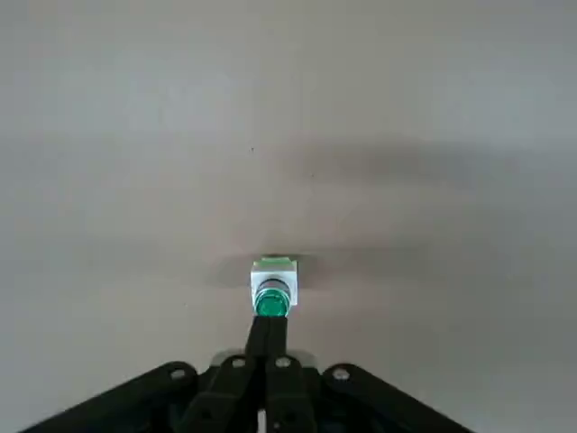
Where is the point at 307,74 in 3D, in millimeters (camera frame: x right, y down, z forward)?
(14, -118, 281)

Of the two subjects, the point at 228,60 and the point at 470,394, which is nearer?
the point at 228,60

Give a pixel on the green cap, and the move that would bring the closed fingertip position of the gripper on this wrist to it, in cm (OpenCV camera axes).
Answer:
[271,300], offset (-0.5, 0.8, 10.3)

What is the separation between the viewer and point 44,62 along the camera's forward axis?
280 millimetres

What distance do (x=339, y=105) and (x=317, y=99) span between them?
1.8 centimetres

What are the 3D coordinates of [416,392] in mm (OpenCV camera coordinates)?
(129, 174, 352)

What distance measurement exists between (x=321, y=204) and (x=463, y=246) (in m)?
0.135

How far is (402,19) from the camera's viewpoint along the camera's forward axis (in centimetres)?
27.0

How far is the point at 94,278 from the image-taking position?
0.325 metres

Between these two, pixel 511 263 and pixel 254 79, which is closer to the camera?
pixel 254 79

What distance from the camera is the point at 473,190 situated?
0.303m

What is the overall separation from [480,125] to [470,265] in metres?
0.124

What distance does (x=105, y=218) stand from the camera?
0.311m

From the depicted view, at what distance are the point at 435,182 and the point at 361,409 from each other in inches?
9.82

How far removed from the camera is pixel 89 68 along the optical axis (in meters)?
0.280

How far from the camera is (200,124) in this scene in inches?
11.46

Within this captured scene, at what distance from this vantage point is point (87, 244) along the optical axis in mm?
317

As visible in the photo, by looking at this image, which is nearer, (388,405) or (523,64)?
(388,405)
